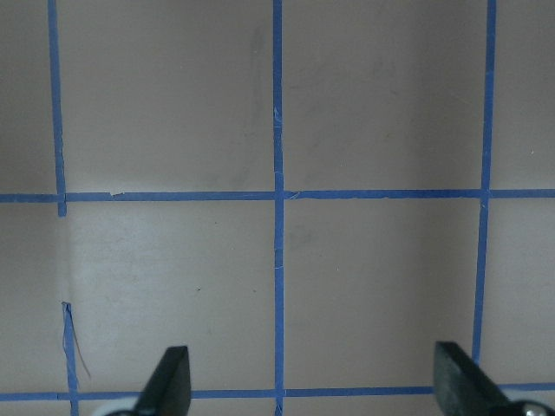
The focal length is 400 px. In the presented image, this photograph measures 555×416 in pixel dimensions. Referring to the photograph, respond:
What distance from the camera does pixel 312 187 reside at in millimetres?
461

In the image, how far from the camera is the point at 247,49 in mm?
442

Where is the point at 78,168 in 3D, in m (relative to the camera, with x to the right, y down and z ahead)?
(-0.225, -0.044, 0.452)

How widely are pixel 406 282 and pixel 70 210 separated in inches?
15.59

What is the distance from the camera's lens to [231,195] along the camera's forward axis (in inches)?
18.09

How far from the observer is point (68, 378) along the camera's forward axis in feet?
1.572

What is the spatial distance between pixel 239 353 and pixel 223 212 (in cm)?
16.9

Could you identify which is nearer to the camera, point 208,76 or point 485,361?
point 208,76

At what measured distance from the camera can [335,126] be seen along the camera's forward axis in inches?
17.85

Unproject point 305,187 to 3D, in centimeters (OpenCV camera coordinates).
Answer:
(3.0, -2.3, 46.0)

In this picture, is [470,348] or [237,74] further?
[470,348]

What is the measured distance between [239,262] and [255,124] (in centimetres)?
15.9

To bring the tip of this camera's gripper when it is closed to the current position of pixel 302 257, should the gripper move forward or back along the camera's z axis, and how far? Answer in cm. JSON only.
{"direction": "forward", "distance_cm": 30.9}

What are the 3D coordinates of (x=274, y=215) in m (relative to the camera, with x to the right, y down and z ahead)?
(-0.006, 0.008, 0.463)

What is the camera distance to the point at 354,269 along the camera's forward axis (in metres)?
0.472

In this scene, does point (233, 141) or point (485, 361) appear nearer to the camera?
point (233, 141)

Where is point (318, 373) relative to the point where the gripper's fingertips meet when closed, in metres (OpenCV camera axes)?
(0.036, 0.141, 0.325)

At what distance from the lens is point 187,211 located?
46.0cm

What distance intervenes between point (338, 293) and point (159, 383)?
1.229 ft

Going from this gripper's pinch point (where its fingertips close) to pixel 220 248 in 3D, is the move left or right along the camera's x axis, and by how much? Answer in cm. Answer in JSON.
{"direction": "left", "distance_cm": 7.9}

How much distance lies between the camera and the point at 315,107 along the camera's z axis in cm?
45.1

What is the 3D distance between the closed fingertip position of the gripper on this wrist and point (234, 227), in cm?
31.2

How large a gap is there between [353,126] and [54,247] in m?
0.368

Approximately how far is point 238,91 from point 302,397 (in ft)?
1.209

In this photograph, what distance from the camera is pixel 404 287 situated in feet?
1.561
